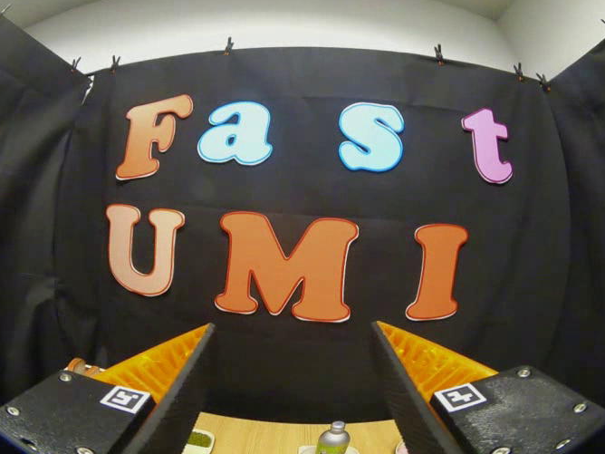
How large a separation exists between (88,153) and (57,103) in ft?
1.180

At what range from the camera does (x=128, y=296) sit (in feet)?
2.618

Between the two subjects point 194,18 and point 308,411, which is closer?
point 308,411

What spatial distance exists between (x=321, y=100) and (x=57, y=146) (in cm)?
102.4

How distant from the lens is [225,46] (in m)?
1.000

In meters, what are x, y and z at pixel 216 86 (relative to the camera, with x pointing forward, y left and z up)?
(0.878, 0.294, 0.546)

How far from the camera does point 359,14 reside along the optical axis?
1556 millimetres

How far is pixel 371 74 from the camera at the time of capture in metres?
0.849

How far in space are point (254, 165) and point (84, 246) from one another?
676mm

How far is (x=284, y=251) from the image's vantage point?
2.474 feet

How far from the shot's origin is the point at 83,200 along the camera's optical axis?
2.726ft

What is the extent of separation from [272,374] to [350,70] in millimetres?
1106

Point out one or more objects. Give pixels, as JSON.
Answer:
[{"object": "small dish", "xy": [198, 444]}]

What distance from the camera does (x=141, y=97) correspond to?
2.919 ft

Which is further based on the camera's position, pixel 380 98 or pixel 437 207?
pixel 380 98

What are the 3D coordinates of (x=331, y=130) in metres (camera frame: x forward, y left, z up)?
(0.805, -0.085, 0.313)

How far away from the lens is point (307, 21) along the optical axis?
1.518 m

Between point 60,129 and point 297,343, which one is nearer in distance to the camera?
point 297,343
